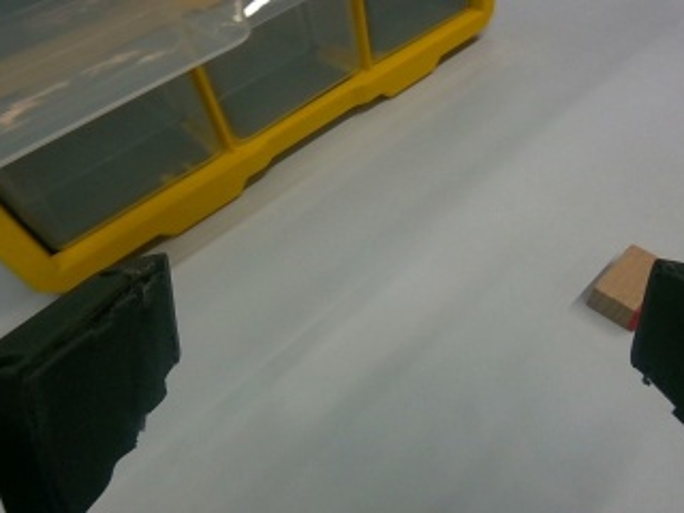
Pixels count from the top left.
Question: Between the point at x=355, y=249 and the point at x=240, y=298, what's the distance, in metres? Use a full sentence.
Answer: The real-world distance between the point at x=355, y=249 and the point at x=240, y=298 is approximately 0.069 metres.

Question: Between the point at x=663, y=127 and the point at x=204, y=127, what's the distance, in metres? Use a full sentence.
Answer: The real-world distance between the point at x=663, y=127 and the point at x=204, y=127 is approximately 0.289 metres.

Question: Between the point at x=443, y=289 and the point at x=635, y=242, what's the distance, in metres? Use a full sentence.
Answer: The real-world distance between the point at x=443, y=289 and the point at x=635, y=242 is approximately 0.104 metres.

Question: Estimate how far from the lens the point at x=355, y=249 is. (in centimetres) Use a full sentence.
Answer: In this image, the depth of the point at x=355, y=249 is roughly 26.3 centimetres.

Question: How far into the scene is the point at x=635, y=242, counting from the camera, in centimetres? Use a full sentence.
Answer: Relative to the camera, the point at x=635, y=242 sits at a depth of 23.5 centimetres.

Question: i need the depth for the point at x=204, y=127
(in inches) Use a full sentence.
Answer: Relative to the camera, the point at x=204, y=127 sits at a depth of 11.1 inches.

